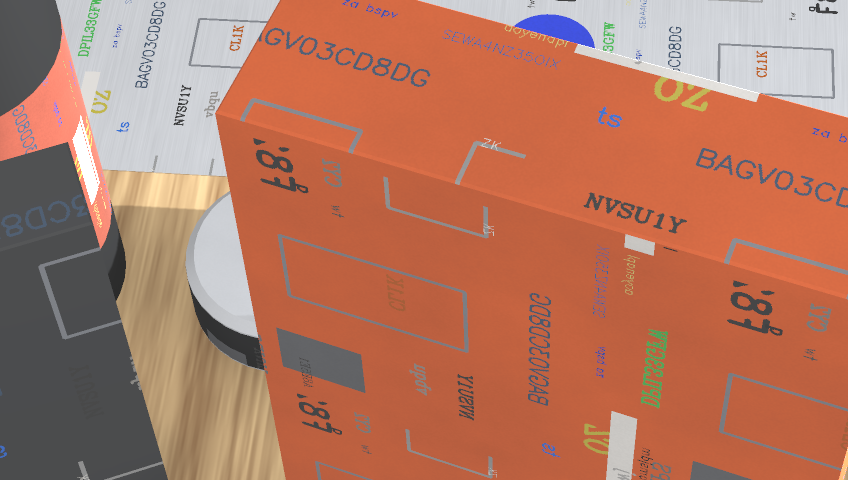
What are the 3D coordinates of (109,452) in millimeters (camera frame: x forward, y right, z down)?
(777, -121, 82)

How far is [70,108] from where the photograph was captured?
77.8cm

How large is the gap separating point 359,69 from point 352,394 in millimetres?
141

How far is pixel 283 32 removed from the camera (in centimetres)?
58.8

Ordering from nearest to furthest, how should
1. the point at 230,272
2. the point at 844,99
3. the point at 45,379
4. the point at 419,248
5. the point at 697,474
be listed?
the point at 419,248, the point at 697,474, the point at 45,379, the point at 230,272, the point at 844,99

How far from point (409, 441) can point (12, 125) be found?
0.19 metres

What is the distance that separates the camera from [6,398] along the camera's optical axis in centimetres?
72.5

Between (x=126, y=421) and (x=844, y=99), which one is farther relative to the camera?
(x=844, y=99)

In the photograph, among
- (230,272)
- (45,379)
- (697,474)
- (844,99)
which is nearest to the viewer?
(697,474)

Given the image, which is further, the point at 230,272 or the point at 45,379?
the point at 230,272

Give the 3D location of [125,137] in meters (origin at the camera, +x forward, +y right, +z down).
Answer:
(1.832, -0.272, -0.093)

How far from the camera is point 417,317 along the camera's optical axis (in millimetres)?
620

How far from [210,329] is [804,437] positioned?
1.074ft

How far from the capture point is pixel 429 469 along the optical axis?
27.51 inches

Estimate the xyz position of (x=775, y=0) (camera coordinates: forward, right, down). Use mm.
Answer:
(1899, 332, -226)

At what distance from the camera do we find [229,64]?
187.8 cm

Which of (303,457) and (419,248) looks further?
(303,457)

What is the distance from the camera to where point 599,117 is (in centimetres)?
56.5

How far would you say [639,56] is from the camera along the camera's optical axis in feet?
6.12

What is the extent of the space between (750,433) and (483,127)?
0.12 metres

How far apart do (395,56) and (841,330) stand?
0.488 feet

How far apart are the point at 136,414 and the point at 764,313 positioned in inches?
11.73

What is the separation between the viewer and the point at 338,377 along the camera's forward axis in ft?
2.20
